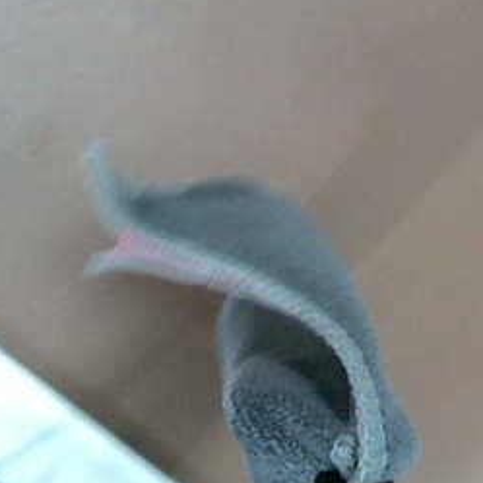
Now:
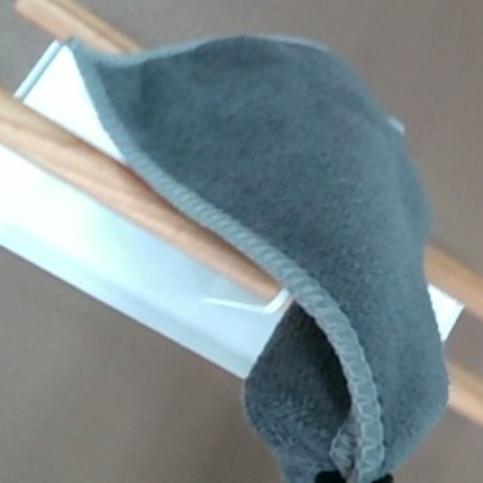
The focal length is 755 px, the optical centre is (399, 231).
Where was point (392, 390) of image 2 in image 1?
moved
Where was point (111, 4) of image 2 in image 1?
out of view
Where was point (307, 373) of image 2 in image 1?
moved
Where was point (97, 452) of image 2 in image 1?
out of view
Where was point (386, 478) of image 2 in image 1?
on the gripper
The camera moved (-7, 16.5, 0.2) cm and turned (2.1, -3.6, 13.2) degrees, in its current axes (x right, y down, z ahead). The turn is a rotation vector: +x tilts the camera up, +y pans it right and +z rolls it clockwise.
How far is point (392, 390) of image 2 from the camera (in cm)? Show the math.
In image 1: it moved, so can't triangulate
Depth by eye ≈ 15.7 cm
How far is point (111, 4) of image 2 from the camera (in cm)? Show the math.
In image 1: out of view, so can't triangulate
Depth by eye ≈ 35.2 cm
